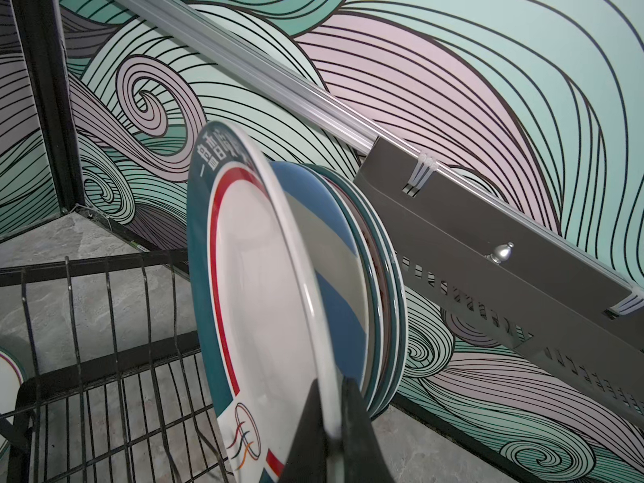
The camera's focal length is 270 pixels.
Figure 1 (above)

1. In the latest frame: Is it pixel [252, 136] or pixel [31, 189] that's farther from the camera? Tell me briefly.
I'd go with pixel [31, 189].
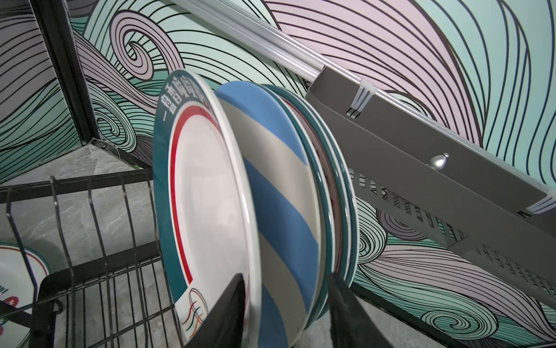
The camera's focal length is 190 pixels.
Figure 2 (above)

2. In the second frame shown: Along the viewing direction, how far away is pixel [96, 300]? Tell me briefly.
Roughly 29.8 centimetres.
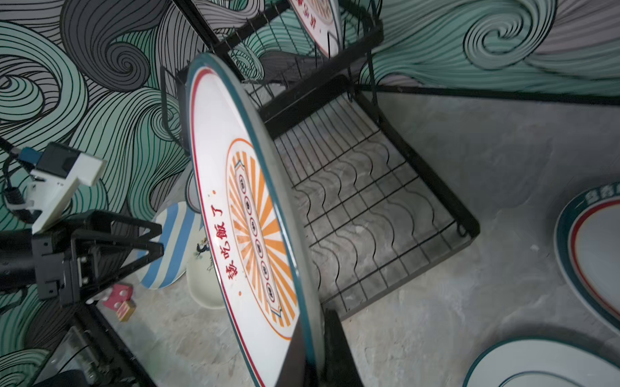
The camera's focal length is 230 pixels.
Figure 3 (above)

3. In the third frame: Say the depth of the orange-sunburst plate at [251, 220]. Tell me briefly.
It's about 17.9 centimetres away.
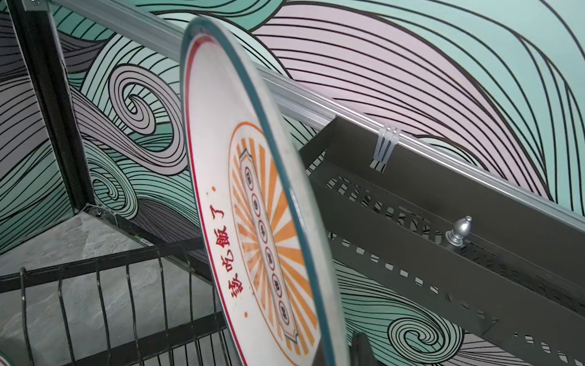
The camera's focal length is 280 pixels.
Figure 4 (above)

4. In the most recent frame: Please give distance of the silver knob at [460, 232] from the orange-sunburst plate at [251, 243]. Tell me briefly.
Just about 16.6 centimetres.
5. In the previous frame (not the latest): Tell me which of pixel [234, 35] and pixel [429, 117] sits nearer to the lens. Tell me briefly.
Should be pixel [234, 35].
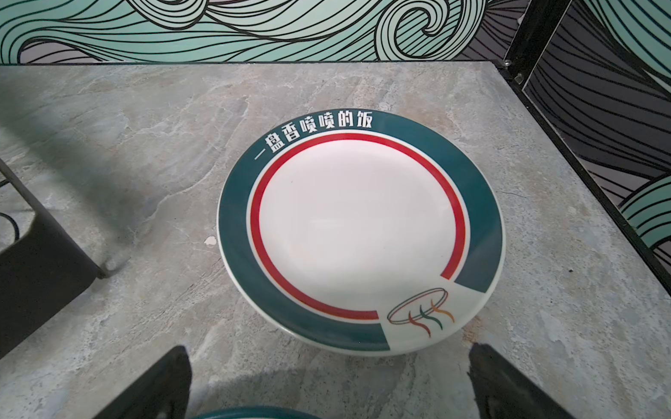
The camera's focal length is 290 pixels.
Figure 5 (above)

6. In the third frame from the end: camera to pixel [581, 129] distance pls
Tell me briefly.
Close to 34.3 centimetres.
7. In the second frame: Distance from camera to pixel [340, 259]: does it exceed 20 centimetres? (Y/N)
N
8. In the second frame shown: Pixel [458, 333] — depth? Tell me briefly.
52.1 centimetres.
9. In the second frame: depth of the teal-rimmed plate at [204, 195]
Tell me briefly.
That's 16.7 centimetres.
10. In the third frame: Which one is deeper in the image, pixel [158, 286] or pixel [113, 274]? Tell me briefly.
Pixel [158, 286], by depth.
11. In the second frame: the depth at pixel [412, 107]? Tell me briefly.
About 28.1 centimetres.
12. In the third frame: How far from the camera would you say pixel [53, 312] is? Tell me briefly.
That's 56.4 centimetres.
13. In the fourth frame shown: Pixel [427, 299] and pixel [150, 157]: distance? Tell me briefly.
I'd say 51.1 centimetres.
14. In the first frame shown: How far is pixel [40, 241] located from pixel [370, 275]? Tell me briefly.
Somewhere around 59.6 centimetres.
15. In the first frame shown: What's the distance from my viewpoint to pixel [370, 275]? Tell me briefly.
14.8 centimetres or so.
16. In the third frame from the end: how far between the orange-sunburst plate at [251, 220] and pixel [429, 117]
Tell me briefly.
Close to 42.8 centimetres.
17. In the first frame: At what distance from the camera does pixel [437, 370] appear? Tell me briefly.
50.7 centimetres.
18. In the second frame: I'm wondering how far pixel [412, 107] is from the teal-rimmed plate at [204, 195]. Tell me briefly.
About 29.5 centimetres, straight-line.
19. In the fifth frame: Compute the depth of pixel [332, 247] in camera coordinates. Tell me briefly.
Close to 20.7 centimetres.
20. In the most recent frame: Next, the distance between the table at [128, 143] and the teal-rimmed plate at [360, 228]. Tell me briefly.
It's about 23.4 centimetres.
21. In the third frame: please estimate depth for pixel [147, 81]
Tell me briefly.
60.7 centimetres.
